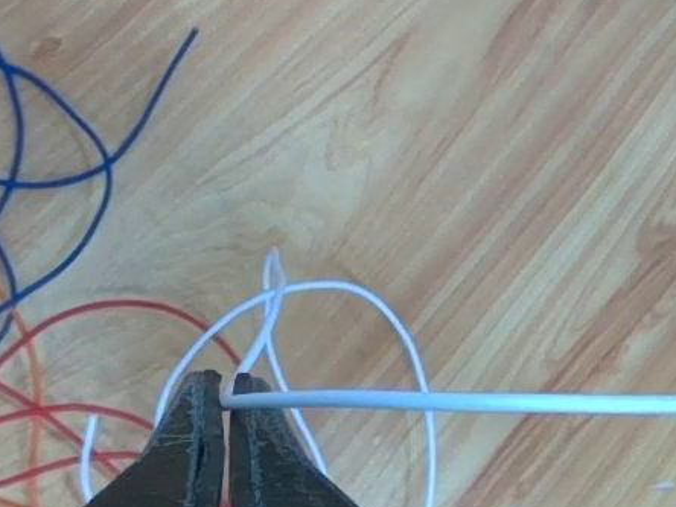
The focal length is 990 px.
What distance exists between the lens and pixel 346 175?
12.69 inches

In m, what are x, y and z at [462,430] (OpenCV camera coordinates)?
(0.040, 0.058, 0.327)

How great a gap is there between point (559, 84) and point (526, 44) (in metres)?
0.018

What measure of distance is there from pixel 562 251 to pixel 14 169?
185 millimetres

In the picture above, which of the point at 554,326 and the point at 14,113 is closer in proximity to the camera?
the point at 14,113

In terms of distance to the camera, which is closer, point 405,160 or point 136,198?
point 136,198

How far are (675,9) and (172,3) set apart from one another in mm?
188

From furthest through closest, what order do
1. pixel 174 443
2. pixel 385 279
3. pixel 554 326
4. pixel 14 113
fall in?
pixel 554 326 → pixel 385 279 → pixel 14 113 → pixel 174 443

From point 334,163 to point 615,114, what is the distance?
4.32 inches

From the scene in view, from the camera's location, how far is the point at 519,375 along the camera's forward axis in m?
0.338

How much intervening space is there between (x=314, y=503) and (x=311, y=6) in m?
0.251

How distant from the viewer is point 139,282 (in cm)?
29.3

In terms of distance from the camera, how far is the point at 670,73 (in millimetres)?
374

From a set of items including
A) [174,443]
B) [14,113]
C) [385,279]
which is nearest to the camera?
[174,443]

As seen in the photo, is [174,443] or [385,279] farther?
[385,279]

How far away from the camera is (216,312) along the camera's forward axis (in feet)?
0.987

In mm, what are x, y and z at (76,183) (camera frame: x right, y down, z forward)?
(-78, -21, 289)

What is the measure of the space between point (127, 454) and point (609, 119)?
205mm

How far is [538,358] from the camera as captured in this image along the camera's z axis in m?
0.341

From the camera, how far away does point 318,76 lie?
0.322 metres

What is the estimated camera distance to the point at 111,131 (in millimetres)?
295

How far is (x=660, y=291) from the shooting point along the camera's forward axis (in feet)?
1.187

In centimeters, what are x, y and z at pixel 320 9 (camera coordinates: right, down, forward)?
(-0.6, -7.9, 32.5)
